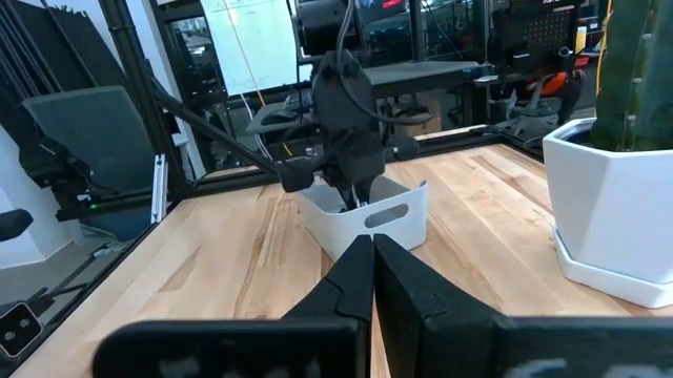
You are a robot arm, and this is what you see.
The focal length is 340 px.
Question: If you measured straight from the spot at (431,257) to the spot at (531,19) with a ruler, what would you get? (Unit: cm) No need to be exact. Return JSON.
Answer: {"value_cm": 239}

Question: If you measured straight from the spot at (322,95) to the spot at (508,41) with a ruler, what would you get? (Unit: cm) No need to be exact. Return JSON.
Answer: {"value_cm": 230}

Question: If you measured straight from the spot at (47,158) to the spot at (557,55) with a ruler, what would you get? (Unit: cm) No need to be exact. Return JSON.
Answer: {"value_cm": 268}

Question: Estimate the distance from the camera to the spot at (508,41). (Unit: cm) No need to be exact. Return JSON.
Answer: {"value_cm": 218}

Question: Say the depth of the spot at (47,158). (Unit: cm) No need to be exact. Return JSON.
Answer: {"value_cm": 71}

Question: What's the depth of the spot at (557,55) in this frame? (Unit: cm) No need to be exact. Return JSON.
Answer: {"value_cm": 223}

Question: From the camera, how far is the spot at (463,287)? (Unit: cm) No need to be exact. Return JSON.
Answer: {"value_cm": 35}

